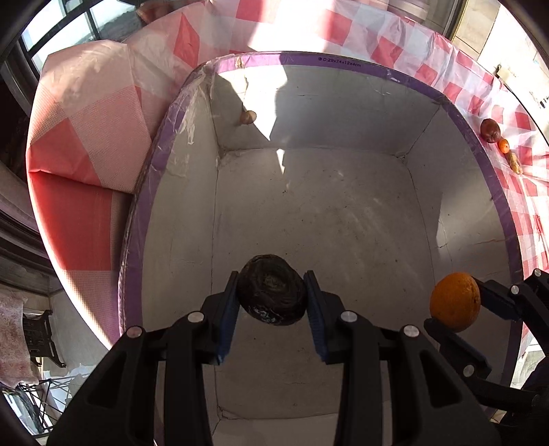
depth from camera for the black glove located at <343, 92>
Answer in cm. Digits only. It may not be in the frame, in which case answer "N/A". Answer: N/A
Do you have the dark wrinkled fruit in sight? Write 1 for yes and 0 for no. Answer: 1
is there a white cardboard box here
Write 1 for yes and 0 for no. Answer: 1
